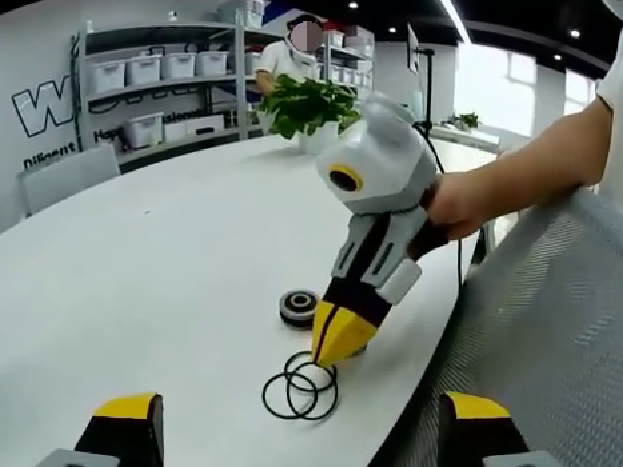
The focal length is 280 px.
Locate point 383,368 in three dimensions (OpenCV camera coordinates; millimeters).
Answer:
(63, 115, 218)

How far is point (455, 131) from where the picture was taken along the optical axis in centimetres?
337.9

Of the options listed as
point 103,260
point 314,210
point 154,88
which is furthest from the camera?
point 154,88

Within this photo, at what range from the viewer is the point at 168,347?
0.234 m

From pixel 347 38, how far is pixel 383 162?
477.7 centimetres

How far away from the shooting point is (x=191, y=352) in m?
0.231

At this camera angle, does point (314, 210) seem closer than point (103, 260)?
No

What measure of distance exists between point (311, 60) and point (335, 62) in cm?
274.1

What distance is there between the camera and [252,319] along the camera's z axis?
275 mm

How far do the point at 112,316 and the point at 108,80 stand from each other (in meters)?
2.133

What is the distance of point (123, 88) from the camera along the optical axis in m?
1.552

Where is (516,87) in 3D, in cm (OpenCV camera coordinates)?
(371.1, -286.3, 366.8)

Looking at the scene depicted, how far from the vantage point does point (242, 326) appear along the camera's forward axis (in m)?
0.264

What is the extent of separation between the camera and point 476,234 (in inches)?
18.02

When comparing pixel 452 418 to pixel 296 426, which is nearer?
pixel 452 418

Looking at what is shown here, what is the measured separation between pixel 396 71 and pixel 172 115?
4.195 meters

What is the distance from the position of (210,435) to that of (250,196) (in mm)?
506

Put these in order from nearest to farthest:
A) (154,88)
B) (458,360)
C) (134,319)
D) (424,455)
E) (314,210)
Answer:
(424,455) → (458,360) → (134,319) → (314,210) → (154,88)

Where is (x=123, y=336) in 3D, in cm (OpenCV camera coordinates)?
(-20.4, 10.4, 24.0)

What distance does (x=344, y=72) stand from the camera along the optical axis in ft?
12.198

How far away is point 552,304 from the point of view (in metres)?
0.165

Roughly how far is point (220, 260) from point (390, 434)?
0.301 m

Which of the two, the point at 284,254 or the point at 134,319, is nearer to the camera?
the point at 134,319
